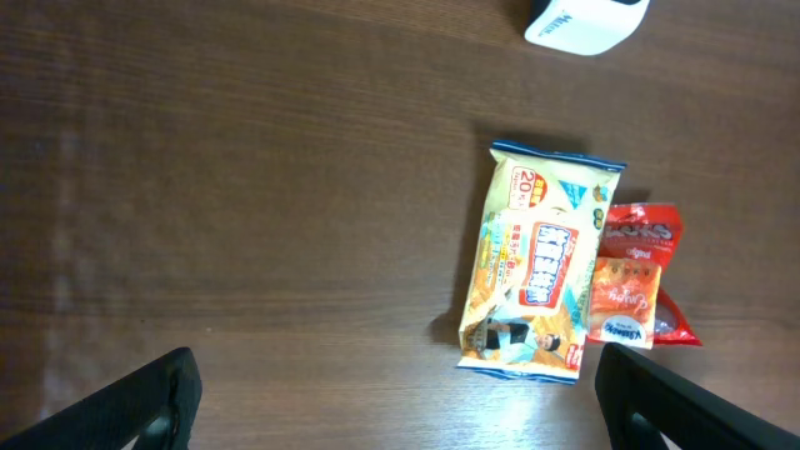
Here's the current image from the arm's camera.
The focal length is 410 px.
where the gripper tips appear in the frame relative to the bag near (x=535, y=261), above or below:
Below
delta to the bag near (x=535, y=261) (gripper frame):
5.0 inches to the right; 5.1 inches down; 10.3 inches forward
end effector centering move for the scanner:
6.2 inches to the right; 3.1 inches up
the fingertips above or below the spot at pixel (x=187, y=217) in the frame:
Below
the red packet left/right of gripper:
Right
